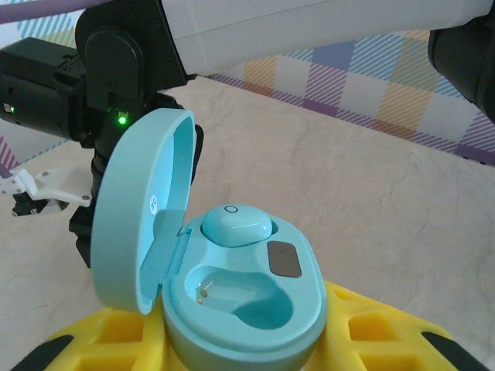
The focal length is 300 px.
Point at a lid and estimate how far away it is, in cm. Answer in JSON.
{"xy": [143, 196], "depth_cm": 5.3}
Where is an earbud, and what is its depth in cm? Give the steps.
Position in the image: (230, 226)
Endpoints: (202, 226), (271, 226)
Size in the image = 271 - 202 = 69 px
True size ≈ 2.1 cm
Depth = focal length · true size / size in the image = 300 · 2.1 / 69 = 9.1 cm
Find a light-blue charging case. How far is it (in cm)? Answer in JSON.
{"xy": [222, 290], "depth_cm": 7.4}
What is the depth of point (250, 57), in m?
0.194
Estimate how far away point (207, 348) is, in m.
0.056
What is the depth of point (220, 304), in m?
0.070
